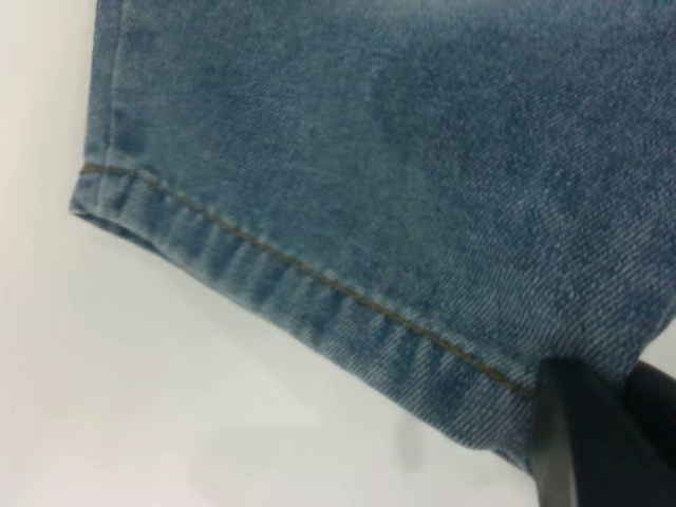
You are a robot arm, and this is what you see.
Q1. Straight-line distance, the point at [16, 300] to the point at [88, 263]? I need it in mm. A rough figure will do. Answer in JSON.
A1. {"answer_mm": 38}

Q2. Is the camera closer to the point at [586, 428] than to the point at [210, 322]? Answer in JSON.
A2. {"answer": true}

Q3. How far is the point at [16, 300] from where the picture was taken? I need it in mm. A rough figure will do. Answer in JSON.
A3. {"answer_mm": 258}

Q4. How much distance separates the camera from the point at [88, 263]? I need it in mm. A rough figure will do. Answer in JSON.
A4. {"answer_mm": 246}

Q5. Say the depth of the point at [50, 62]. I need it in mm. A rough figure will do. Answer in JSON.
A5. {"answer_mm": 230}

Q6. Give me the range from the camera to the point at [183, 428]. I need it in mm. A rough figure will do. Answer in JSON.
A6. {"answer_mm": 248}

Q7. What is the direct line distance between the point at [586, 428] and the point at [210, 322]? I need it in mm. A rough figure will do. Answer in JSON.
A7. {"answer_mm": 161}

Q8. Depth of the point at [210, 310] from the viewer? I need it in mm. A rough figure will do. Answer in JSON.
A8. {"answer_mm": 235}

